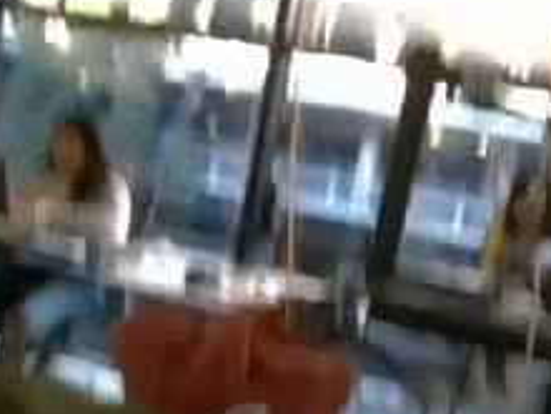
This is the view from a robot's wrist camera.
Q1. Looking at this photo, is the spot at pixel (219, 380) farther from the camera than the spot at pixel (236, 184)? Yes or no?
A1. no

Q2. Give me the difference in range between the spot at pixel (334, 91) and the spot at pixel (261, 355), the first being farther. Use a full sentence.
A2. The depth offset of the spot at pixel (334, 91) relative to the spot at pixel (261, 355) is 9.5 ft.

Q3. Please tell me the depth of the spot at pixel (502, 352) as seen from the camera. Use a full sentence.
A3. The z-distance from the camera to the spot at pixel (502, 352) is 3.8 ft.

Q4. What's the distance between the spot at pixel (234, 209) and the spot at pixel (236, 184)? Use a full sentence.
A4. Measured in 3D, the distance from the spot at pixel (234, 209) to the spot at pixel (236, 184) is 0.4 ft.

Q5. What depth does the camera see the spot at pixel (269, 21) at? Use a full sentence.
A5. The depth at the spot at pixel (269, 21) is 11.6 ft.

